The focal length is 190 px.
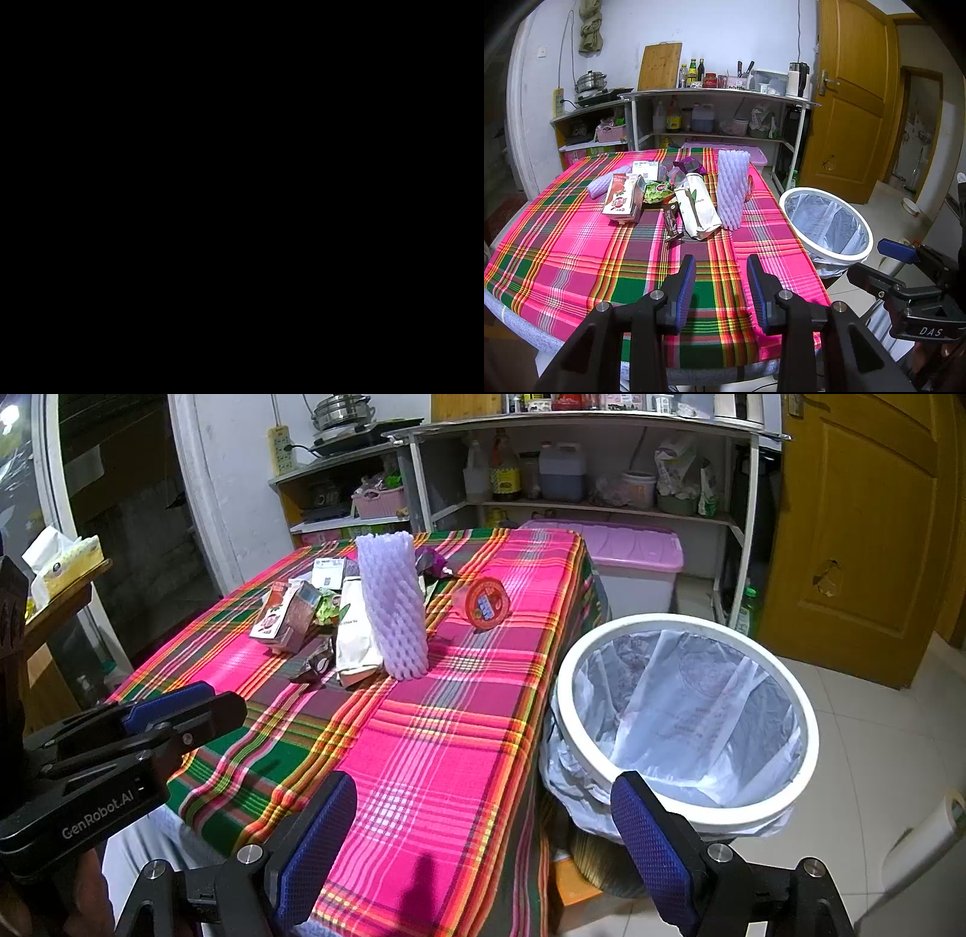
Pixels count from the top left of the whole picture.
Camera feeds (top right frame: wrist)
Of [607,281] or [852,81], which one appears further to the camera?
[852,81]

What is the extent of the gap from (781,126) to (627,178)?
135.0 centimetres

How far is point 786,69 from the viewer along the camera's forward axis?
1088mm

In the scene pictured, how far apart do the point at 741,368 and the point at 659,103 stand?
142.5 cm

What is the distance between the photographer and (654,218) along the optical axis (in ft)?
0.920

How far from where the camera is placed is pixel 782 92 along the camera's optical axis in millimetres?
992

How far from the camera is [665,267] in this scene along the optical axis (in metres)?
0.207

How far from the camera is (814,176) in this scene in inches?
49.62

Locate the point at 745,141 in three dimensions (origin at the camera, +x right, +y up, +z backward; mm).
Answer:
(175, 529, -1340)

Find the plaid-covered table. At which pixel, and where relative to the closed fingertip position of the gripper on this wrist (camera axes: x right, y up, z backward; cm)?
(574, 257), offset (-21.1, -3.0, -6.3)

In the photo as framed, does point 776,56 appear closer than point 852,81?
No

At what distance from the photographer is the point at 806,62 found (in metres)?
1.011

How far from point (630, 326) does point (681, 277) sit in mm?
38

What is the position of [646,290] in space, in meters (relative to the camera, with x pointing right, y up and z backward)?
(-0.084, -0.087, -0.177)

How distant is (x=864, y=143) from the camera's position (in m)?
1.071

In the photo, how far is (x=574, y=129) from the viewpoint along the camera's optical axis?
0.973 m

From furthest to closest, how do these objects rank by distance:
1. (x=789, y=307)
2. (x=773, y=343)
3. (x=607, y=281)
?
(x=607, y=281) → (x=773, y=343) → (x=789, y=307)

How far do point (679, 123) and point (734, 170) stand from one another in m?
1.213
